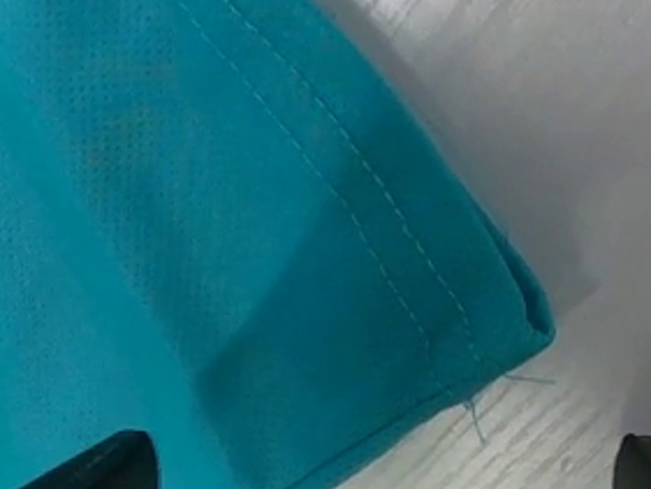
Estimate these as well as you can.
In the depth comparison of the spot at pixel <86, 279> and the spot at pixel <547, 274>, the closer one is the spot at pixel <547, 274>.
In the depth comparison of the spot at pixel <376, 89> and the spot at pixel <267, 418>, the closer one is the spot at pixel <376, 89>.
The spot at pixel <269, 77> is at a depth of 14.4cm.
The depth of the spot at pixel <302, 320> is 15.6cm.
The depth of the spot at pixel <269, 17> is 14.0cm.
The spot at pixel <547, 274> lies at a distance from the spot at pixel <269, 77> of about 5.3cm.
